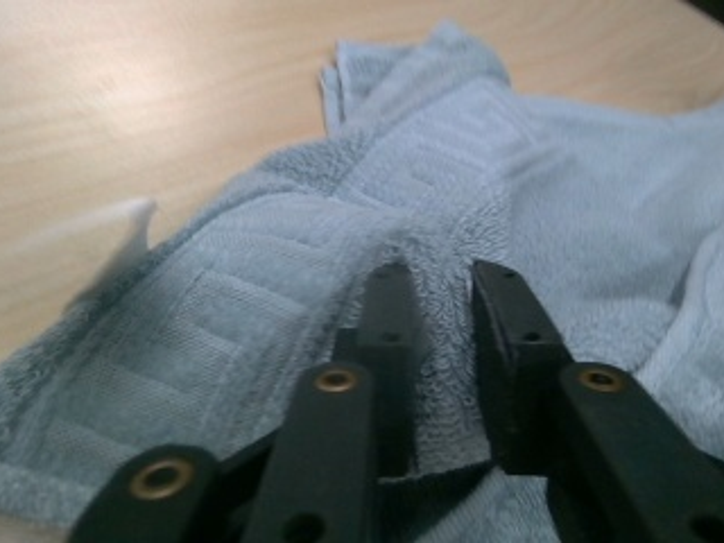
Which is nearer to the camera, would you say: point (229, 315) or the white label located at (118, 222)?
point (229, 315)
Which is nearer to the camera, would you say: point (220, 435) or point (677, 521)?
point (677, 521)
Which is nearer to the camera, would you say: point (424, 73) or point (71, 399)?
point (71, 399)
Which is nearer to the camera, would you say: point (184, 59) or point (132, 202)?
point (132, 202)
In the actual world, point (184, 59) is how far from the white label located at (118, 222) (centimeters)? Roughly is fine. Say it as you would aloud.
ten centimetres
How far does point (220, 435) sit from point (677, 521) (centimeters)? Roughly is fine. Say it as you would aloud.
nine centimetres
